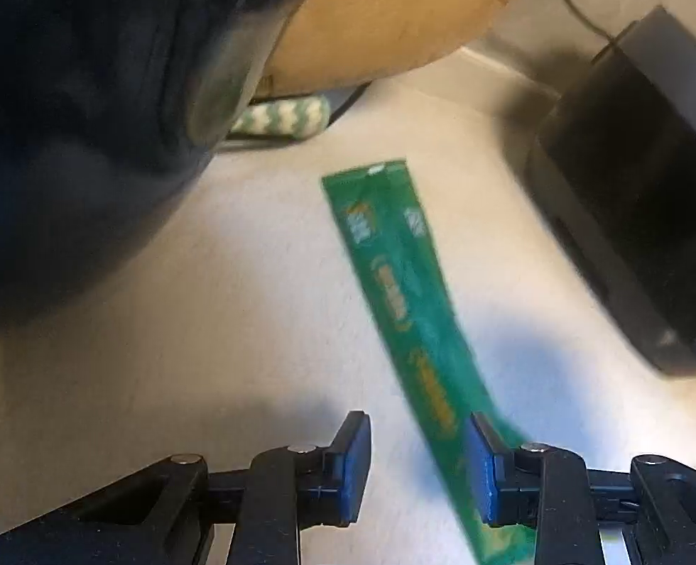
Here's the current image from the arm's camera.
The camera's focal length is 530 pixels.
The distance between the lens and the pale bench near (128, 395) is 191 millimeters.
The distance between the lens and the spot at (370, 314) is 286 millimeters.
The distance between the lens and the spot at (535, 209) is 483 millimeters.
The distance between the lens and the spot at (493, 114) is 584 millimeters.
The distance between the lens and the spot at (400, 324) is 279 millimeters.
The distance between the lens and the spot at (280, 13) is 124 millimeters.
